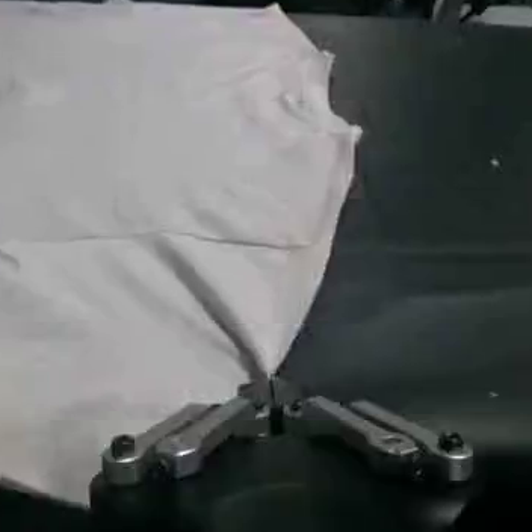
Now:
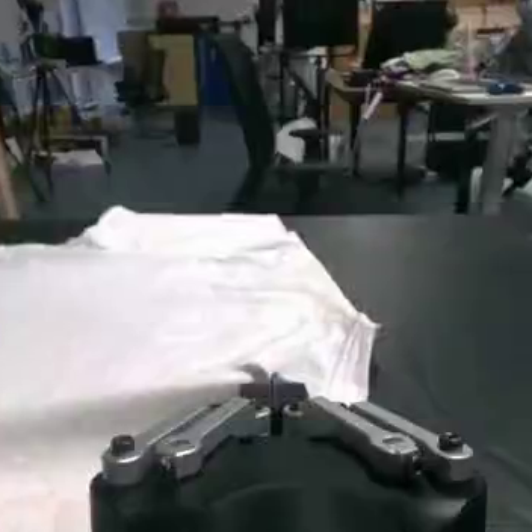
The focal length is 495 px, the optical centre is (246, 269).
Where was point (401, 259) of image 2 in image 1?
[359, 48]
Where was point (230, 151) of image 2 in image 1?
out of view
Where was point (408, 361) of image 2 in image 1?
[356, 108]
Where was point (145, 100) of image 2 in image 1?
out of view
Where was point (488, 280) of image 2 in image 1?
[419, 66]
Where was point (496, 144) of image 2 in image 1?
out of view
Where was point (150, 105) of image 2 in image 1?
out of view
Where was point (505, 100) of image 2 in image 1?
out of view
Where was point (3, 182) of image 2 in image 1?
out of view
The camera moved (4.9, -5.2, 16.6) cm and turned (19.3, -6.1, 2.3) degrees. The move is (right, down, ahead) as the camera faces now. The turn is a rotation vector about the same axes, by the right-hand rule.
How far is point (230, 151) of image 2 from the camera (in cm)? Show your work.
Match in image 1: out of view, so can't triangulate
Estimated depth ≈ 495.0 cm
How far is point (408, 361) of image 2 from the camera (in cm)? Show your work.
Match in image 1: (356, 108)
Lens distortion: small
Corrected for the turn = (356, 108) rotated by (-19.3, 6.1, -2.3) degrees = (403, 273)
Parallax in y = 273 - 361 = -88 px
Pixels from centre = 273 - 269 = 4 px
Depth = (focal length × move down - pixels from centre × move ahead) / parallax = (495 × (-5.2) - 4 × 16.6) / (-88) = (-2574 - 66.4) / (-88) = -2640.4 / (-88) = 30.0 cm
